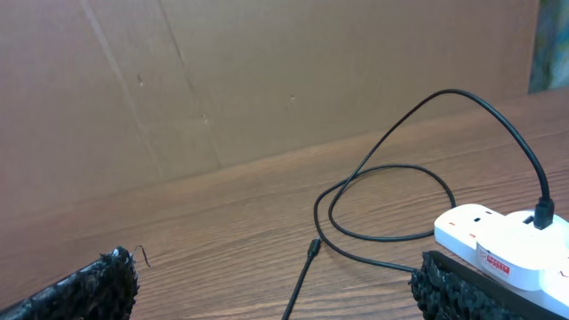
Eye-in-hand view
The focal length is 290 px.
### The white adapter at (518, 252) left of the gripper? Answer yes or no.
No

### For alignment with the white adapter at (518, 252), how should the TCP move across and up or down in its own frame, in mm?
Right by 184 mm, down by 88 mm

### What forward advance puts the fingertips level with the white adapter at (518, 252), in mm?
101 mm

